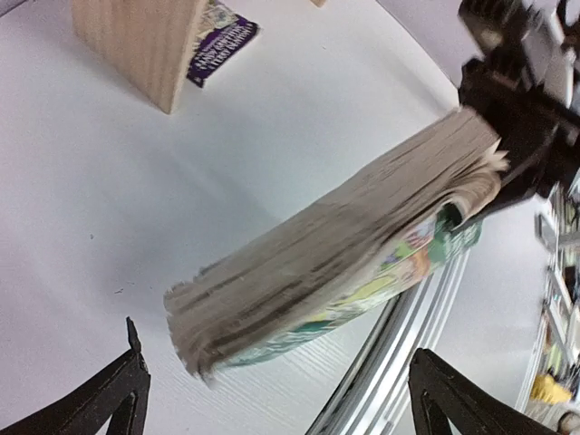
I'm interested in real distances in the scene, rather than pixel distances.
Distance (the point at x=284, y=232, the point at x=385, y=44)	0.585 meters
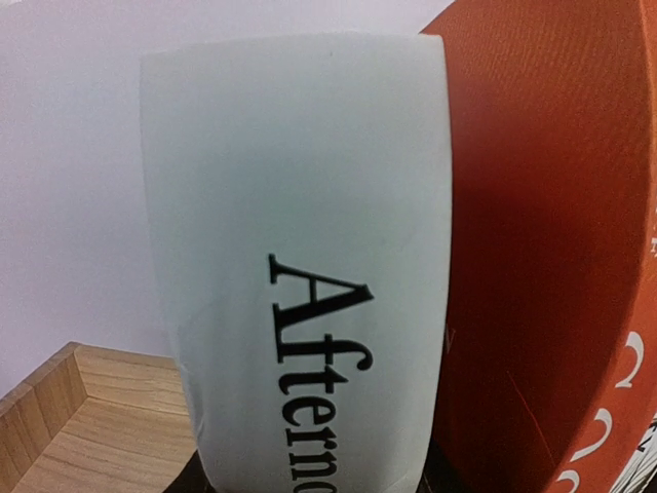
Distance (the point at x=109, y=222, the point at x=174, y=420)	0.283 meters
